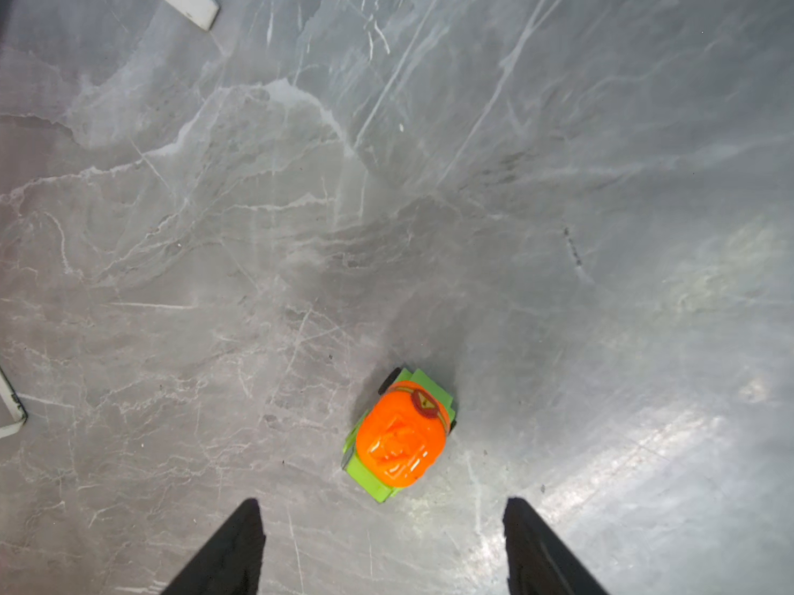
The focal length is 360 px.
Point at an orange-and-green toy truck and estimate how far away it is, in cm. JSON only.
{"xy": [397, 438], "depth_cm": 11.8}
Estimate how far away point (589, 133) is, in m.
0.120
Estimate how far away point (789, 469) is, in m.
0.109
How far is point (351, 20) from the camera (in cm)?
14.6
